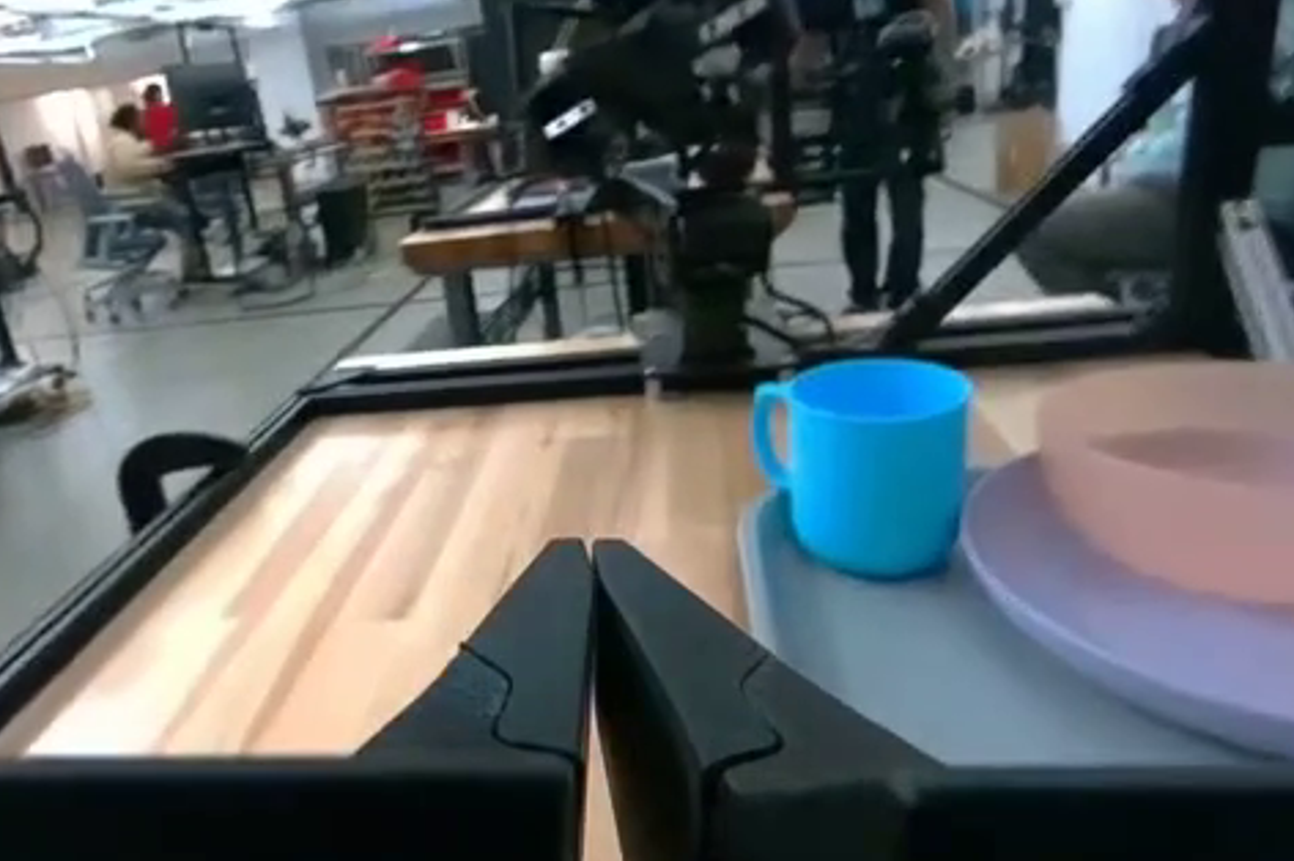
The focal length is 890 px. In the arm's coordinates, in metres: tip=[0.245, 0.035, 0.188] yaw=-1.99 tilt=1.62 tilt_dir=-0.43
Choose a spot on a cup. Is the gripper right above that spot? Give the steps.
Cup: pixel (864, 462)
Going straight down, the gripper lands: below the image
Gap right in the image ≈ 0.138 m
Gap up in the image ≈ 0.296 m
Image right, in the arm's axes = (cos(yaw), sin(yaw)) = (cos(-1.99), sin(-1.99)) = (-0.407, -0.913)
Image up, in the arm's axes = (-sin(yaw), cos(yaw)) = (0.913, -0.407)
Move = gap right × image right + gap up × image up = 0.138 × (-0.407, -0.913) + 0.296 × (0.913, -0.407) = (0.214, -0.246) m
Target = tip + move = (0.245, 0.035) + (0.214, -0.246) = (0.459, -0.211) m
Distance to move = √(0.214² + (-0.246)²) = 0.326 m
Lined up (within 0.02 m)? 0.326 ≥ 0.02, so no
